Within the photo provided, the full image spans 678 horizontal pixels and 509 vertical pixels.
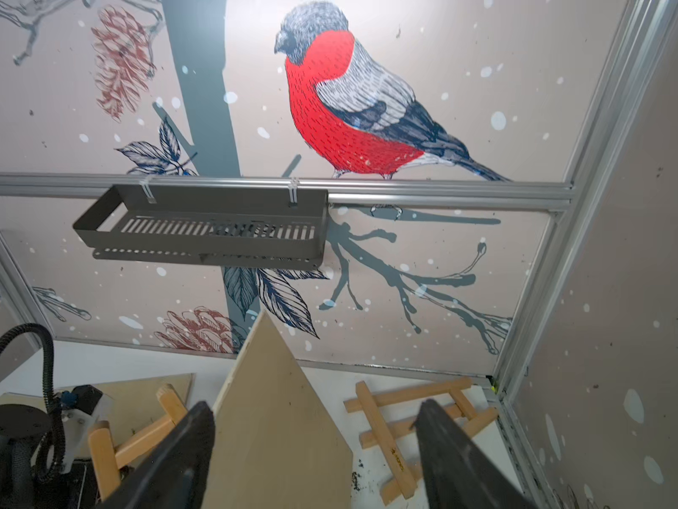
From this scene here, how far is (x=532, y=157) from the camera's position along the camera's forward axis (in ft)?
1.620

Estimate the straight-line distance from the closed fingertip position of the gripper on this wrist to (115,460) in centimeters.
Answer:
36.7

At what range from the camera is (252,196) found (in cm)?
49.6

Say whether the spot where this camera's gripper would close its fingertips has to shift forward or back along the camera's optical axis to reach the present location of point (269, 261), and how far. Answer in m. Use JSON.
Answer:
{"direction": "forward", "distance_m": 0.349}

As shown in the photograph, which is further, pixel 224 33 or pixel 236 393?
pixel 224 33

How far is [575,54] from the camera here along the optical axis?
17.02 inches

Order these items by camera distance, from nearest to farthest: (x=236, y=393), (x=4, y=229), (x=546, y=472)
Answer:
(x=236, y=393) → (x=546, y=472) → (x=4, y=229)

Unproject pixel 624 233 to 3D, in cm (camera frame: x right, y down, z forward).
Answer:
(38.2, -2.6, 41.7)

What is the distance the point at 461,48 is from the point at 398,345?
1.820 feet

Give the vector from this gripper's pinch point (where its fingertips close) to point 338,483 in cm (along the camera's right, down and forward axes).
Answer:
(0.5, 26.2, 32.6)

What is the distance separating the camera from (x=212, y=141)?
0.514 m

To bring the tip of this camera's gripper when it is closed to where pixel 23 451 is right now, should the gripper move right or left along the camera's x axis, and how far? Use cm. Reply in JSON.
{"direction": "left", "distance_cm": 30.2}

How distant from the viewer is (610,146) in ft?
1.451

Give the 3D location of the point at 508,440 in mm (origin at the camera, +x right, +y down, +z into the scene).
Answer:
(330, 340, 595)

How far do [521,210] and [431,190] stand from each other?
7.07 inches

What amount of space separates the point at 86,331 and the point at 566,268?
1.130 metres

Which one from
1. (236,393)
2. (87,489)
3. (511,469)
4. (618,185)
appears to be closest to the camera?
(236,393)

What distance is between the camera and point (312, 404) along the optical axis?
1.322ft

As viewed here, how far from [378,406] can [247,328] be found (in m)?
0.350

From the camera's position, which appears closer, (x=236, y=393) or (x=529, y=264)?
(x=236, y=393)

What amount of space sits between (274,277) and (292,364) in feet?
0.942

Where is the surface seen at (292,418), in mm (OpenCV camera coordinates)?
(-59, 186, 348)

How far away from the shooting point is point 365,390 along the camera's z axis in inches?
23.15

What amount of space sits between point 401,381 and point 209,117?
25.69 inches

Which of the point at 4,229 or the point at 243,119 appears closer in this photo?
the point at 243,119

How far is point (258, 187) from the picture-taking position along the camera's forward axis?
1.590ft

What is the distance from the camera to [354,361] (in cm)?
73.2
